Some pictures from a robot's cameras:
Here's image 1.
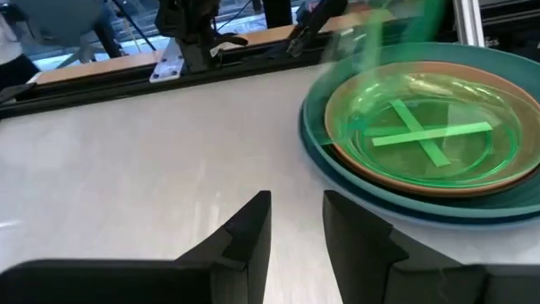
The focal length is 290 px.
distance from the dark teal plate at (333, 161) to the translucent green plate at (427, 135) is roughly 0.092 metres
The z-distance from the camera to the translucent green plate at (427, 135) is 0.260 metres.
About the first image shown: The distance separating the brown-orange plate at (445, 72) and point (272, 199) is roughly 0.226 metres.
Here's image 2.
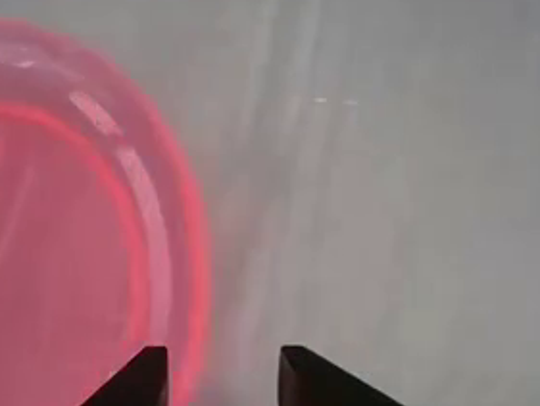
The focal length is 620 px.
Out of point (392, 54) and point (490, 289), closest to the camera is point (490, 289).
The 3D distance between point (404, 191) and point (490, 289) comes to 0.028 metres.
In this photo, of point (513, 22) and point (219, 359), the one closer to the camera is point (219, 359).
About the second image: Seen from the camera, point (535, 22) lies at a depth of 0.161 metres.
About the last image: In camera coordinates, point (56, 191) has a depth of 0.157 metres.
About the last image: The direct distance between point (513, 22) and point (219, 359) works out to 0.105 metres.
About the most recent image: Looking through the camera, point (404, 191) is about 0.147 metres away.
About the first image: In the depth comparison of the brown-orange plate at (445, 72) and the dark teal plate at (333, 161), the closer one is the dark teal plate.
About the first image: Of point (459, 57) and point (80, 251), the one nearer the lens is point (80, 251).
